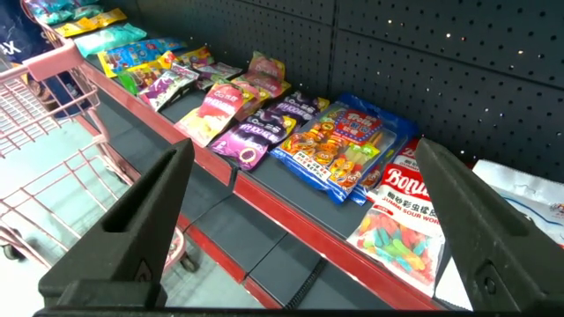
- Which one is closer to the lens, the point at (x=238, y=37) or the point at (x=357, y=192), in this image?
[1] the point at (x=357, y=192)
[2] the point at (x=238, y=37)
- 1
- Can you tell how far the point at (x=132, y=83) is from the camera?
[1] 13.8 inches
[2] 29.7 inches
[3] 20.3 inches
- 2
- Which one's nearer, the point at (x=324, y=129) or the point at (x=340, y=78)?
[1] the point at (x=324, y=129)
[2] the point at (x=340, y=78)
- 1
- Estimate how far from the lens the point at (x=125, y=57) is.
[1] 15.8 inches
[2] 22.6 inches
[3] 32.4 inches
[4] 11.1 inches
- 3
